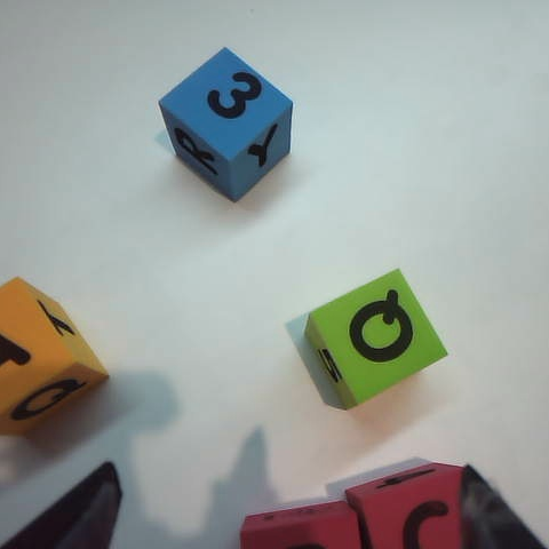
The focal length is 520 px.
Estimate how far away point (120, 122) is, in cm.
32.2
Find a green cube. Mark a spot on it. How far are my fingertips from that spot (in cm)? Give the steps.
Where the fingertips would meet: at (287, 484), depth ≈ 9.5 cm
Green cube: at (372, 336), depth ≈ 25.0 cm
Forward = object depth - fingertip depth = 25.0 - 9.5 = 15.5 cm
Right of the fingertips ≈ 2.6 cm
Down from the fingertips ≈ -0.9 cm
Total distance = sqrt(forward^2 + right^2 + down^2) = sqrt(15.5^2 + 2.6^2 + (-0.9)^2) = 15.7 cm
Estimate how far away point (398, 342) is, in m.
0.251
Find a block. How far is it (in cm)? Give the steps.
Position in the image: (228, 119)
Opposite edges: (185, 79), (273, 166)
Apparent size = sqrt((273 - 185)^2 + (166 - 79)^2) = 124 px
Real size ≈ 6.8 cm
Distance from the camera = focal length * real size / apparent size = 520 * 6.8 / 124 = 28.5 cm
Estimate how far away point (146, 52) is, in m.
0.338
